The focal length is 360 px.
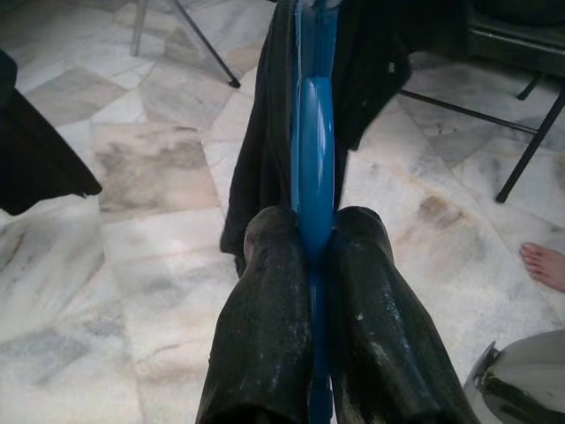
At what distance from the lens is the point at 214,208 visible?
0.904 metres

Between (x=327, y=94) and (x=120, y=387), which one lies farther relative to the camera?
(x=120, y=387)

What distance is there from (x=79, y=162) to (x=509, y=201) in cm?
101.5

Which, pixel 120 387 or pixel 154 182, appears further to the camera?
pixel 154 182

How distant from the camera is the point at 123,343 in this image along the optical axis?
740mm

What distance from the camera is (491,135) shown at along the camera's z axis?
102.0 centimetres

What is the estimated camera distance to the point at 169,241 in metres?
0.860

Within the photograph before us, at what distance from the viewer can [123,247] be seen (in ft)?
2.804

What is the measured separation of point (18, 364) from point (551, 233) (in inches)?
48.54

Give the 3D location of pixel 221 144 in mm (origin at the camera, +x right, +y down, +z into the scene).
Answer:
(-178, -186, 1004)

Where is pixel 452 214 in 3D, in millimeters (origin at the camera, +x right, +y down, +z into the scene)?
(424, 10, 896)

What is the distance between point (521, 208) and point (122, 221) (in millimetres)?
1011

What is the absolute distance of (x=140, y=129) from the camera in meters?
1.038

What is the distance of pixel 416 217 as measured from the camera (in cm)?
89.2

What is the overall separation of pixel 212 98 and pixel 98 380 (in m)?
0.798

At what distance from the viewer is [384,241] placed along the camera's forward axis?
0.080 meters

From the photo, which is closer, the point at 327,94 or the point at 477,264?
the point at 327,94
